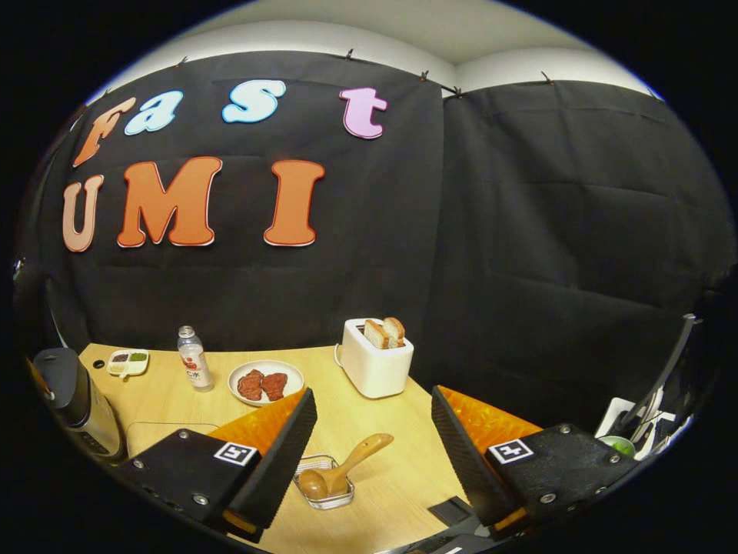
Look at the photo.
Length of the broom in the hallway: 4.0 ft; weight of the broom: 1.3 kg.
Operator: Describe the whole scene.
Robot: A light wooden table holds several kitchen items and foods, with a pair of black and orange gripper fingers in the foreground. Behind it hangs a black curtain decorated with large colorful letters. The wide-angle lens gives the image a rounded, dark border.
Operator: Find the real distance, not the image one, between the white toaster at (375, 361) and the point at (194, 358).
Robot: 0.441 meters
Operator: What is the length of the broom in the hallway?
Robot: The broom in the hallway is 4.0 ft long.
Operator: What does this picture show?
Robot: A fisheye view shows two gripper fingers in front of a table set with a toaster, a plate of food, a bottle and a basket holding a spoon.
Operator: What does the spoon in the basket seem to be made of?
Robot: It seems to be made of wood.
